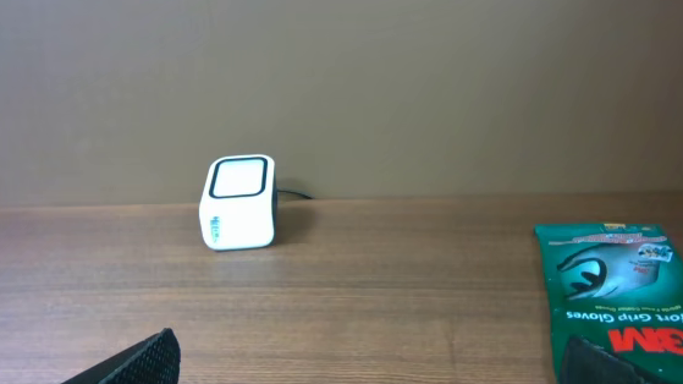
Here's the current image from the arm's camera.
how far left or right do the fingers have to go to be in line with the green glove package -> right: 24.3 centimetres
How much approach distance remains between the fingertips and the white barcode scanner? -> 39.7 centimetres
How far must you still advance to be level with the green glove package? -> 23.4 centimetres
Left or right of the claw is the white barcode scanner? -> left
